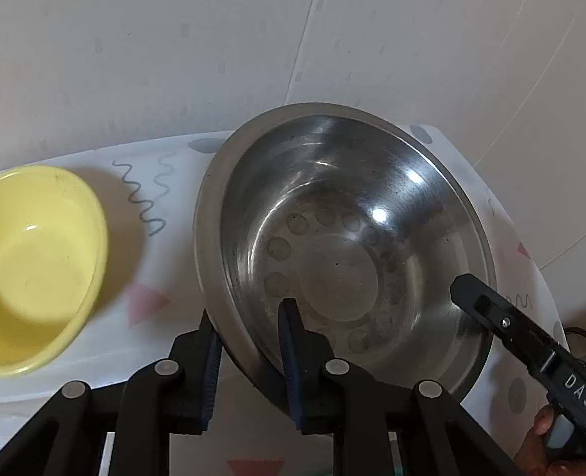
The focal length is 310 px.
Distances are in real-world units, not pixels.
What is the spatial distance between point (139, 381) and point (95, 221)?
89 mm

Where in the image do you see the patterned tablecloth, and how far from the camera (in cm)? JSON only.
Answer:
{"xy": [150, 304], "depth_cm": 14.8}

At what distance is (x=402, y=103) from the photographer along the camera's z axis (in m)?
0.350

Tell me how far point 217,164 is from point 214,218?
0.098 ft

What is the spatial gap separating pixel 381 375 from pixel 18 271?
21.7cm

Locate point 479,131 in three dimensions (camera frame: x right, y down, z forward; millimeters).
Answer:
(404, -214, 541)

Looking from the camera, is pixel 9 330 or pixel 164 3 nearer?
pixel 9 330

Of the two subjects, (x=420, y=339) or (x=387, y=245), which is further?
(x=387, y=245)

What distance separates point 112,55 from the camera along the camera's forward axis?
6.20 inches

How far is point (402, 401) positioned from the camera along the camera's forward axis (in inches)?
2.89

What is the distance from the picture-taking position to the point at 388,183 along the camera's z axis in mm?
186

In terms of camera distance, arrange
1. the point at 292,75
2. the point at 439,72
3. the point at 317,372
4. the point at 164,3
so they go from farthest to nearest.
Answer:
the point at 439,72
the point at 292,75
the point at 164,3
the point at 317,372

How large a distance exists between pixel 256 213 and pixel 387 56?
0.796ft

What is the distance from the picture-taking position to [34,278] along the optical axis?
0.131 m

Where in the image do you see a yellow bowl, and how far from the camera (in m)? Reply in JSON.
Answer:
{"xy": [16, 267], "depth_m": 0.129}

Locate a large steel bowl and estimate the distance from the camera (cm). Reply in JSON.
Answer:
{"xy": [351, 228], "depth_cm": 18.7}

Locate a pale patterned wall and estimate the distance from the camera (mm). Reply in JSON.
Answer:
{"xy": [202, 27], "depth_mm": 175}

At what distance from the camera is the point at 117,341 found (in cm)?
13.2

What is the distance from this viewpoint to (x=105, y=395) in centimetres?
6.4

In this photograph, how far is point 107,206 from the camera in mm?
169

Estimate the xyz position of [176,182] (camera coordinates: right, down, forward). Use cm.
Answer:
(-7.7, -3.7, 19.4)
